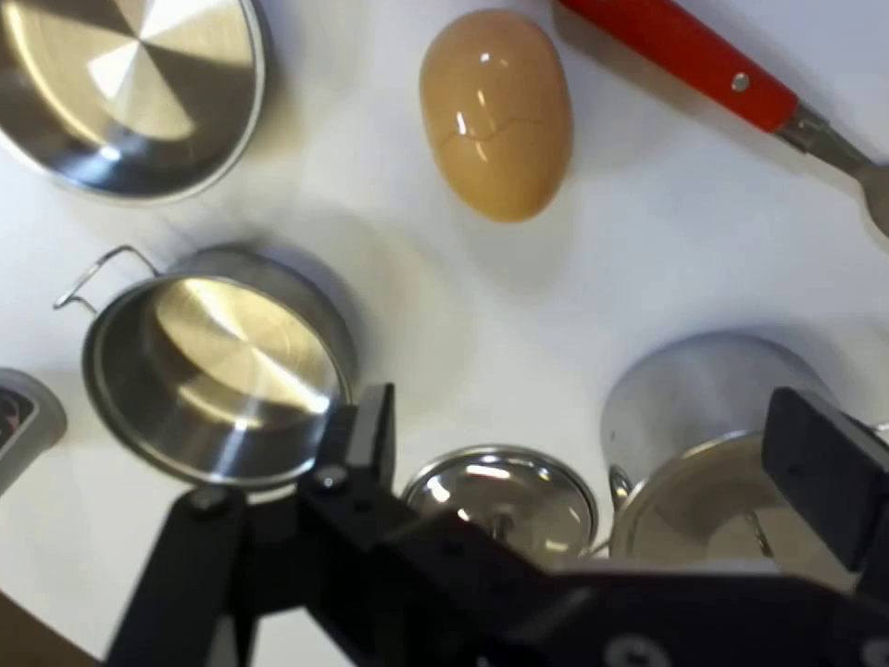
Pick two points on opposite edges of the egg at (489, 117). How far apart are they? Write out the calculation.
Real size ≈ 4.4 cm
Edge pixels: (425, 131), (569, 102)
Apparent size = √((569 − 425)² + (131 − 102)²) = 147 px
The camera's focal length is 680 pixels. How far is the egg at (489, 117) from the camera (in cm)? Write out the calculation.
Depth = focal length × real size / apparent size = 680 × 4.4 / 147 = 20.4 cm
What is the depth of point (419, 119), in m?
0.240
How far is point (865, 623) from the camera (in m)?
0.076
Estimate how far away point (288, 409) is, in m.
0.303
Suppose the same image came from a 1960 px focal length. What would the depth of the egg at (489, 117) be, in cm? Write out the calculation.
Depth = focal length × real size / apparent size = 1960 × 4.4 / 147 = 58.7 cm
